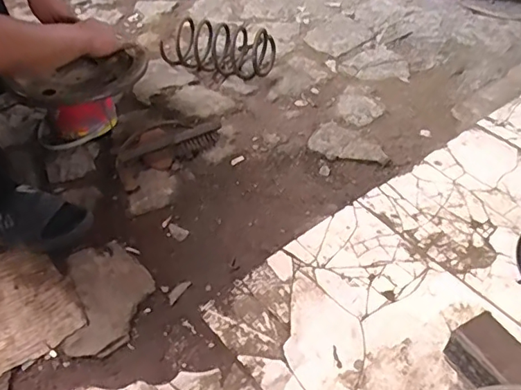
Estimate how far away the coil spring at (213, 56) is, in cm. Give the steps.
Endpoints: (159, 42), (275, 59)
Actual span ≈ 33.0 cm
Span in pixels = sqrt((275 - 159)^2 + (59 - 42)^2) = 117 px
Focal length ≈ 510 px
Distance from the camera = focal length * actual span / span in pixels = 510 * 33.0 / 117 = 143.8 cm
